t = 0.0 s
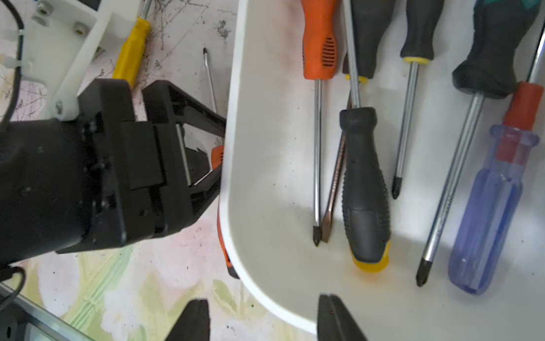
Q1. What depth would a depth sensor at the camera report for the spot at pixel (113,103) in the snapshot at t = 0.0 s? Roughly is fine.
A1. ~14cm

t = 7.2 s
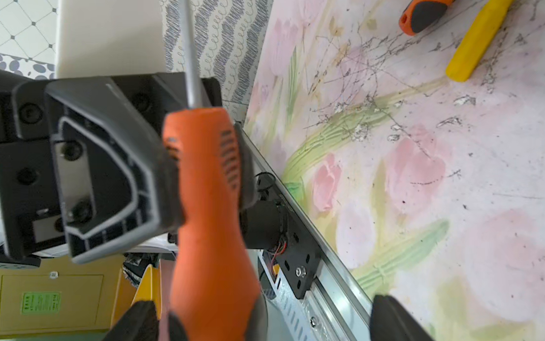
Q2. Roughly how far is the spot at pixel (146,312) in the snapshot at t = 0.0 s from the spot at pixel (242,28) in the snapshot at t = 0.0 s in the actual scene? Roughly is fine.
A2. ~23cm

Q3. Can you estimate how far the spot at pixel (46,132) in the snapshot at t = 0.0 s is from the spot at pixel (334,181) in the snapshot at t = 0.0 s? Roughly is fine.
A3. ~16cm

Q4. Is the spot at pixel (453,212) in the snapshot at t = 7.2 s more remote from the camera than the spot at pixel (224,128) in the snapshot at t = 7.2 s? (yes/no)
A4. yes

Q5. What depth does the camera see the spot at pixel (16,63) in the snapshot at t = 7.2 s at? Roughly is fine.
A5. ~54cm

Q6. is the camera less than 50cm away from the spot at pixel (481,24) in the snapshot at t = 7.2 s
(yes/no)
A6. yes

